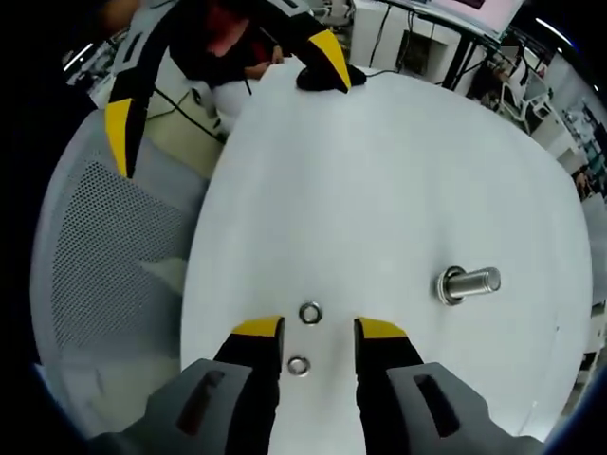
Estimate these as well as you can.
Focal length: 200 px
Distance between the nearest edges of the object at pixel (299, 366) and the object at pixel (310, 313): 2.7cm
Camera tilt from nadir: 20°
